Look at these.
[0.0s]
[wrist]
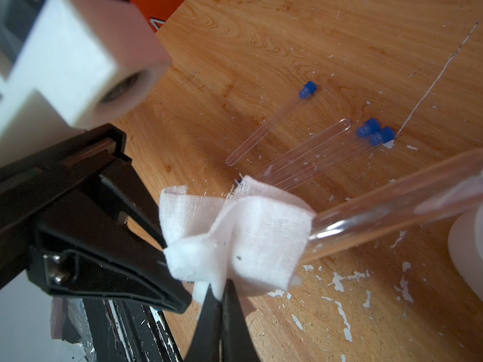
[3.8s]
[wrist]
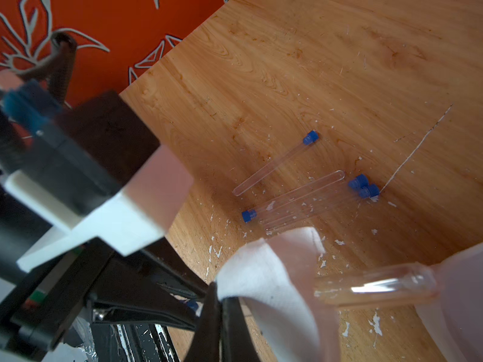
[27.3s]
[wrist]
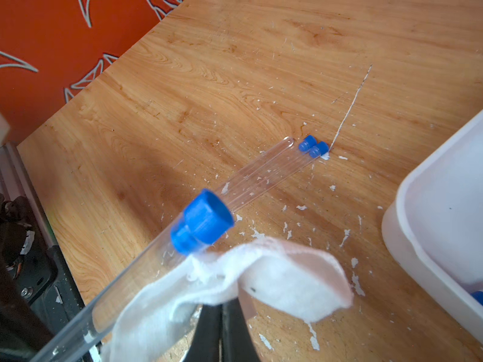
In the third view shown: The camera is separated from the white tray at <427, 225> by 23cm.
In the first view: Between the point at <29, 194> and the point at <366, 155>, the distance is 30cm.
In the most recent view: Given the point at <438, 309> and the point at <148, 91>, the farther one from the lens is the point at <148, 91>.
